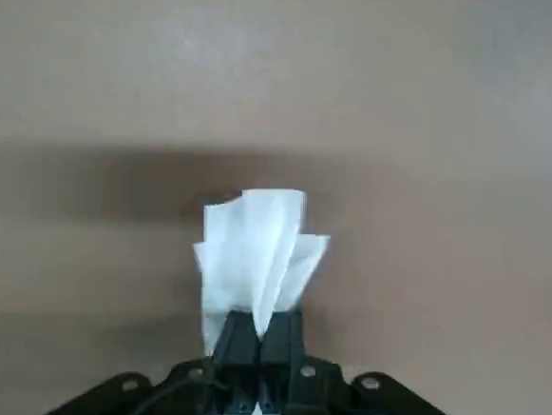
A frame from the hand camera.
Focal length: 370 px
Along the viewing direction, how far away is the tissue?
0.146 meters
